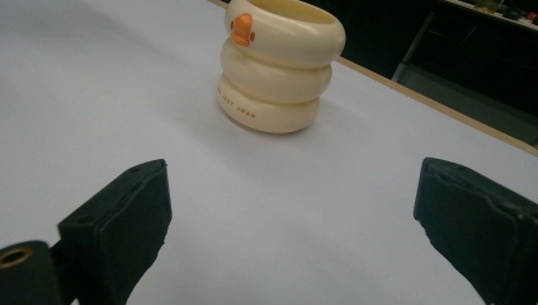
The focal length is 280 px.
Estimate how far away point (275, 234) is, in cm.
17.6
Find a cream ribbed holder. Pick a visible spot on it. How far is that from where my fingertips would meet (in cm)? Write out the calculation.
Where the fingertips would meet: at (290, 168), depth ≈ 11.2 cm
Cream ribbed holder: at (283, 47), depth ≈ 20.0 cm
Ahead = object depth - fingertip depth = 20.0 - 11.2 = 8.8 cm
Right of the fingertips ≈ 0.2 cm
Down from the fingertips ≈ -8.2 cm
Straight-line distance = √(ahead² + right² + down²) = √(8.8² + 0.2² + (-8.2)²) = 12.0 cm
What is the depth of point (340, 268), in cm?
16.8
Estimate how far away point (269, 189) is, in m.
0.204
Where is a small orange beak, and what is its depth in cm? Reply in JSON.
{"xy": [241, 34], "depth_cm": 20.2}
